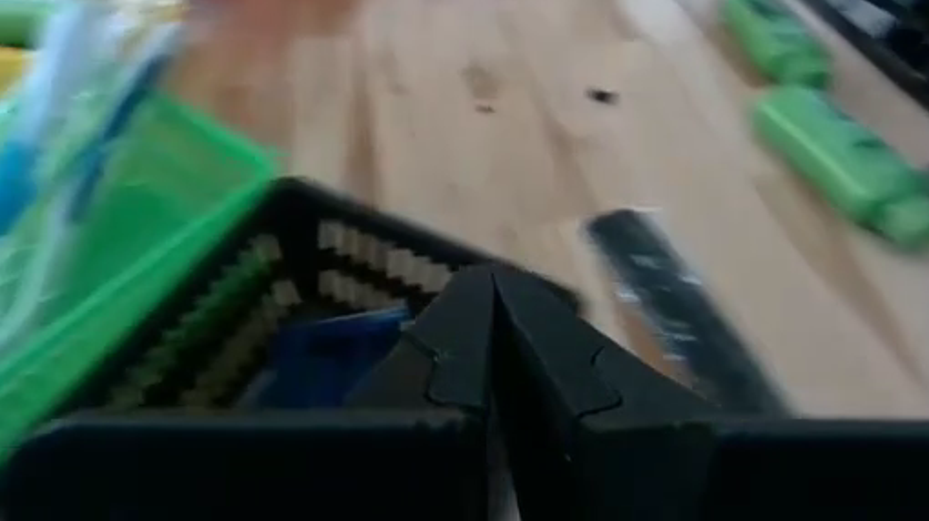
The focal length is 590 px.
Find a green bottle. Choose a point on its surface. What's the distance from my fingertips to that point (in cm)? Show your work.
Where the fingertips would meet: at (487, 301), depth: about 11.0 cm
Green bottle: at (864, 177), depth: about 26.9 cm
Forward = object depth - fingertip depth = 26.9 - 11.0 = 15.9 cm
Right of the fingertips: about 18.9 cm
Down from the fingertips: about -2.9 cm
Straight-line distance = sqrt(forward^2 + right^2 + down^2) = sqrt(15.9^2 + 18.9^2 + (-2.9)^2) = 24.9 cm
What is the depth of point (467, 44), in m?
0.38
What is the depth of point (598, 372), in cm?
6.6
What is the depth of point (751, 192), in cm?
29.4
